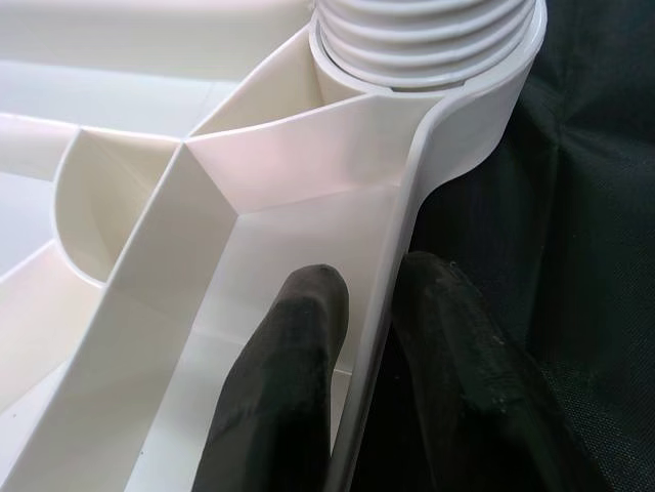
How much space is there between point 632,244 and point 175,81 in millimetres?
189

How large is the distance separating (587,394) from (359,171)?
0.275 feet

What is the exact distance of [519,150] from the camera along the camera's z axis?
0.441ft

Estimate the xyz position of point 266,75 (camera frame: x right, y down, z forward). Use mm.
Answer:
(-20, -53, 128)

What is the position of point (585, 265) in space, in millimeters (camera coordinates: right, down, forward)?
(70, 6, 114)

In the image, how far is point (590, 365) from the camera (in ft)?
0.329

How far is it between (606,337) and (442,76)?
7.6cm

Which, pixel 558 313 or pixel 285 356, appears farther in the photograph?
pixel 558 313

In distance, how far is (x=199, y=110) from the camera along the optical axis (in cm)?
17.9

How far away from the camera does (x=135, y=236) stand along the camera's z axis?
0.112 meters

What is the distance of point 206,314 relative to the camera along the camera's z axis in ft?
0.450

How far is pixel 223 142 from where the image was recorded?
0.400 ft

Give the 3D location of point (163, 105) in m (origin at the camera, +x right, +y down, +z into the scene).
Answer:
(-0.076, -0.063, 0.186)

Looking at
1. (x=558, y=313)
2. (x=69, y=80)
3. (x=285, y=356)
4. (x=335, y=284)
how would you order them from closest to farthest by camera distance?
(x=285, y=356) → (x=335, y=284) → (x=558, y=313) → (x=69, y=80)

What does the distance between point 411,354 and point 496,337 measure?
0.018 metres

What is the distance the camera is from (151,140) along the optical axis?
131mm

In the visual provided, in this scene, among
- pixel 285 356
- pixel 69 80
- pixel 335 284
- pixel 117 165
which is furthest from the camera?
pixel 69 80

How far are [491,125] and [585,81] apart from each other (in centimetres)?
6.3

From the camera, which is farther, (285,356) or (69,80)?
(69,80)

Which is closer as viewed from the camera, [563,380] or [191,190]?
[563,380]

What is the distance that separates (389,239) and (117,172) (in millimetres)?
105

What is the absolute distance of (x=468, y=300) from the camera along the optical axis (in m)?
0.071

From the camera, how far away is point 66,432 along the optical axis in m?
0.097
